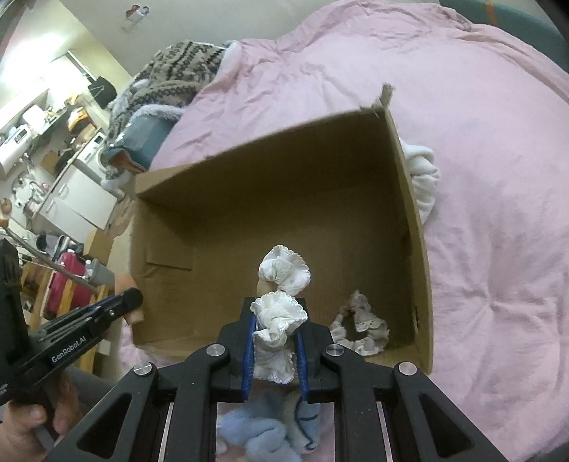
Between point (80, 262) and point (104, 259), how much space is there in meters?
0.292

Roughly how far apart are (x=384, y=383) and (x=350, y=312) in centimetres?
15.1

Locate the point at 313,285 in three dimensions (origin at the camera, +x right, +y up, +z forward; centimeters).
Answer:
(3.1, -5.6, 24.2)

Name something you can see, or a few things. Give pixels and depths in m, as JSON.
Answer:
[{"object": "white frilly cloth", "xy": [279, 318], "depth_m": 0.092}, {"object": "lacy scrunchie", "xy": [360, 326], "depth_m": 0.179}, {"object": "fluffy blue toy", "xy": [274, 437], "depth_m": 0.127}]

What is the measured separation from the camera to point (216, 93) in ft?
2.382

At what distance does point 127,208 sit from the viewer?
211.1 centimetres

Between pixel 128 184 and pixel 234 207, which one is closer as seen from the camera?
pixel 234 207

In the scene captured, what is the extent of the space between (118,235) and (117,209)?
61.4cm

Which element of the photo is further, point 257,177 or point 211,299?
point 211,299

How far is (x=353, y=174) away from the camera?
23.9 cm

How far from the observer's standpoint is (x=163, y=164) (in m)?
0.501

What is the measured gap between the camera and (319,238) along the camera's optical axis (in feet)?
0.825

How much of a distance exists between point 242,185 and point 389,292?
7.48 inches

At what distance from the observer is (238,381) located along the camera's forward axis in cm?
6.4

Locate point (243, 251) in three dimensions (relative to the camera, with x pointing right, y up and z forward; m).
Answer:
(-0.049, -0.025, 0.287)

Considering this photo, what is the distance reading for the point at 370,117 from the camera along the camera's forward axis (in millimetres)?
153

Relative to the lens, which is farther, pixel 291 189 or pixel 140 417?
pixel 291 189

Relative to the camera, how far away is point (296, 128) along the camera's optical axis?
17.1 centimetres
